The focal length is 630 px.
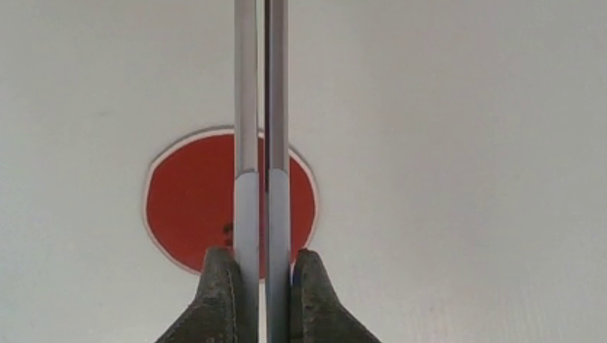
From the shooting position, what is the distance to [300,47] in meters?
0.306

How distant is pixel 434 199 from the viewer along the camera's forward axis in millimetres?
322

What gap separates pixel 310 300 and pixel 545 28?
0.819 feet

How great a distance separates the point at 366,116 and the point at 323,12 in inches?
2.15

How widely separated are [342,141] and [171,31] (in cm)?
9.9

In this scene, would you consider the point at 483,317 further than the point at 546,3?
Yes

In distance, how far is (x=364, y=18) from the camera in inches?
12.00

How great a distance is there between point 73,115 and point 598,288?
28.6 centimetres

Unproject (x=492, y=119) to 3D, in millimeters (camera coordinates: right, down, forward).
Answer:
(94, -25, 315)

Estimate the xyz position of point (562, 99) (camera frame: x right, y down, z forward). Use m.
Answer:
(0.128, -0.035, 0.315)

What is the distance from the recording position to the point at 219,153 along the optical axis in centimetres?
31.3

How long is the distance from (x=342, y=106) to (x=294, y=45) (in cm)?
3.8

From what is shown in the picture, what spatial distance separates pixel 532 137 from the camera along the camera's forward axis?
0.318 m

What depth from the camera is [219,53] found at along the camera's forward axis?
0.306m

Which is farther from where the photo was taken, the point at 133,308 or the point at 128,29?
the point at 133,308

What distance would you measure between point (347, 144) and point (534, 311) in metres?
0.136

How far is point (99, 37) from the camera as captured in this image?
30.2cm

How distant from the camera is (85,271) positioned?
32.2 cm

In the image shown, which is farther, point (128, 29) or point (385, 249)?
point (385, 249)

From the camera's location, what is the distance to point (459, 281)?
33.0cm

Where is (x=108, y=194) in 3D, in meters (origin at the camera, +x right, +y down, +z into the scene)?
(-0.099, 0.012, 0.315)
